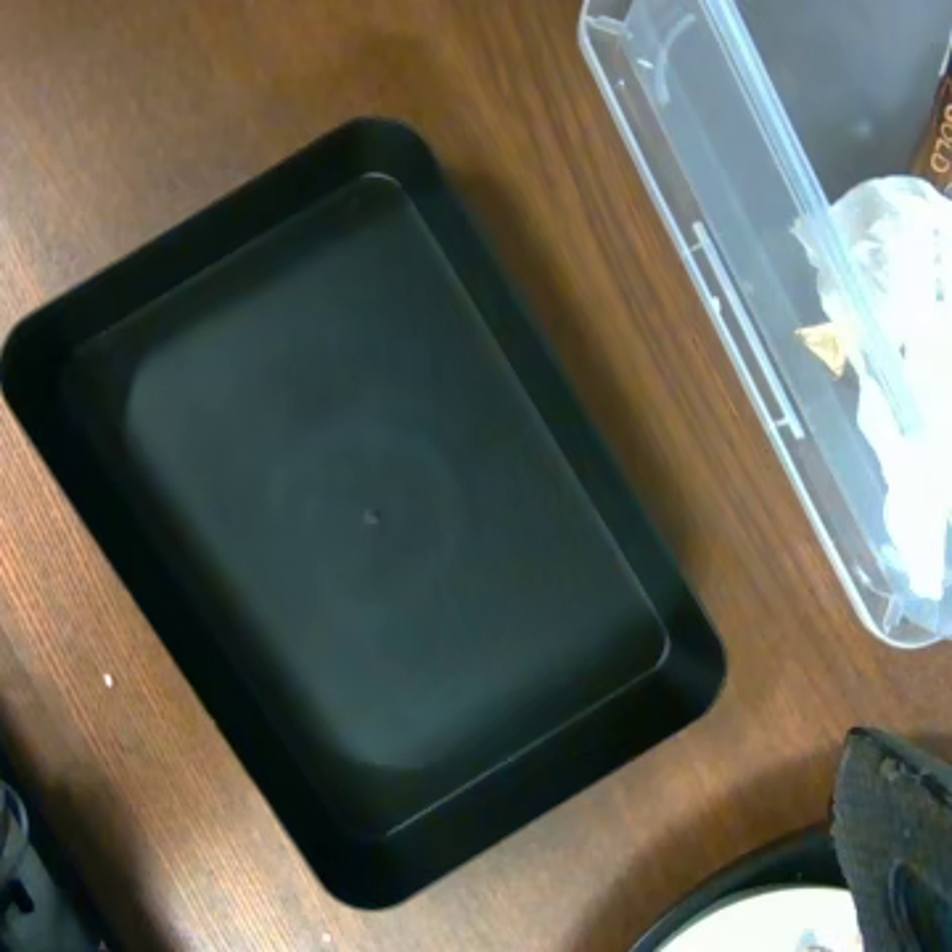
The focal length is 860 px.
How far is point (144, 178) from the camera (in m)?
0.357
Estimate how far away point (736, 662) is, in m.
0.385
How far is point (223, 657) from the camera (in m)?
0.368
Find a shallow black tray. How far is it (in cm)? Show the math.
Position in the image: (292, 397)
Endpoints: (187, 224), (543, 808)
Apparent size = √((543 − 187)² + (808 − 224)²) = 684 px
Actual size ≈ 28.0 cm
Depth = focal length × actual size / apparent size = 860 × 28.0 / 684 = 35.2 cm
